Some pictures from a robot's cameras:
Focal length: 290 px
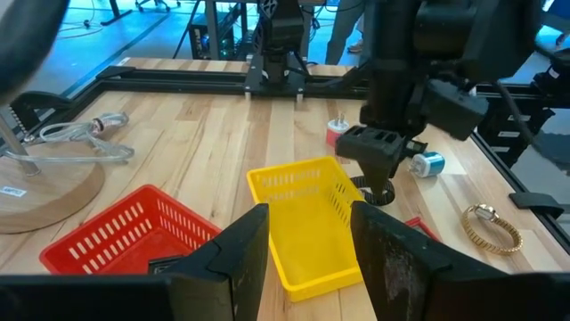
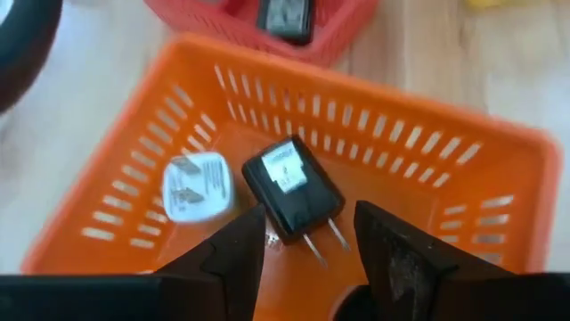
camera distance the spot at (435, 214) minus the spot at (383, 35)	-4.4cm
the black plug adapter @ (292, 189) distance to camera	12.6cm
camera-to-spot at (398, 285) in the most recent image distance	7.4cm
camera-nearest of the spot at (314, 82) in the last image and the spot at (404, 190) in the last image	The spot at (314, 82) in the last image
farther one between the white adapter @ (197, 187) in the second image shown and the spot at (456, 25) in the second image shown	The spot at (456, 25) in the second image shown
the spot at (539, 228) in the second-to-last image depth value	36.1cm
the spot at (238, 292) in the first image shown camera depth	6.2cm
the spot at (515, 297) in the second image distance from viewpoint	4.1cm
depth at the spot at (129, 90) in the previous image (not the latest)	61.3cm
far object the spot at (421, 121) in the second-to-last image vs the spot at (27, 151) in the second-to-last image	The spot at (27, 151) in the second-to-last image
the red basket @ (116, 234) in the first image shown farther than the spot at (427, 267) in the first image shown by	23.7cm
